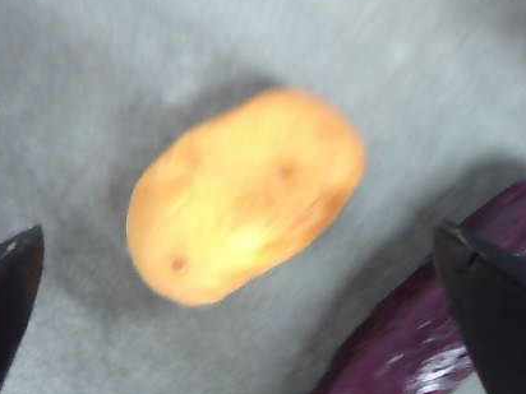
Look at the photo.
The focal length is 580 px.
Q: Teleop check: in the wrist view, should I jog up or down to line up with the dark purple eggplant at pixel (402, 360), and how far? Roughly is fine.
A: down 8 centimetres
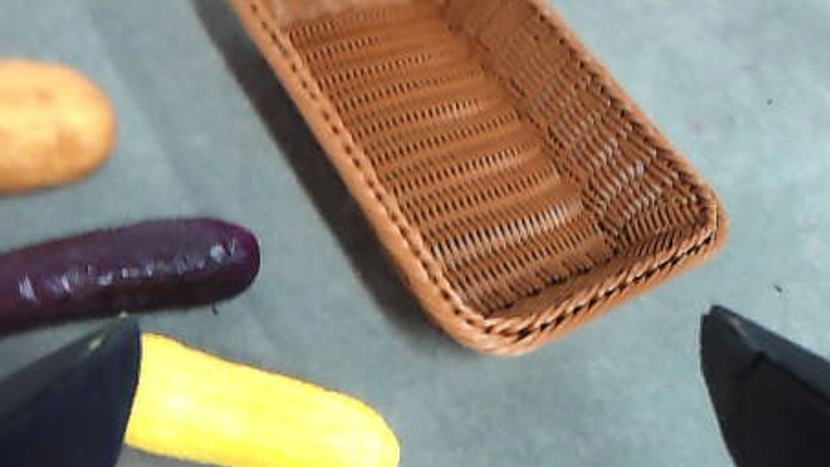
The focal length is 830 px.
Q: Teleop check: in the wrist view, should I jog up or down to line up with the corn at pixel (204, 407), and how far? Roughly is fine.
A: down 13 centimetres
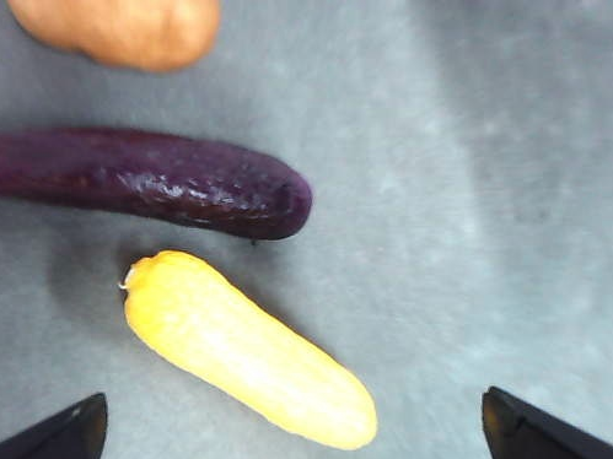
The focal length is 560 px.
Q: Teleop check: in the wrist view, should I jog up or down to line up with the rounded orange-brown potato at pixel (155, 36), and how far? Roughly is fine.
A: up 9 centimetres
